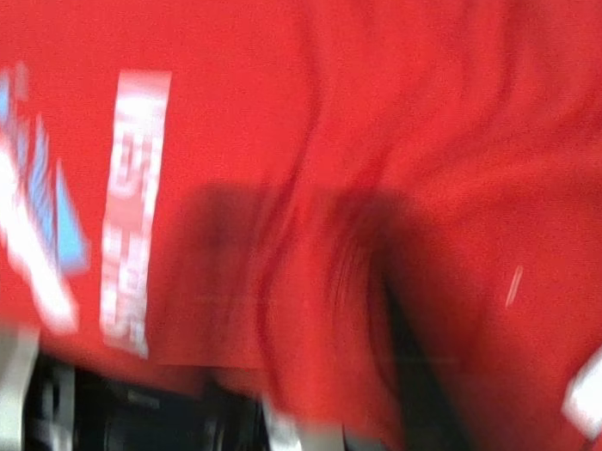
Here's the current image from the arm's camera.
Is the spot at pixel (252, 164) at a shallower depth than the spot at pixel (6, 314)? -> Yep
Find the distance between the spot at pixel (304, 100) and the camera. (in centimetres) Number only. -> 21.4
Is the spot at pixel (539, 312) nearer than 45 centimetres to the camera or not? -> Yep
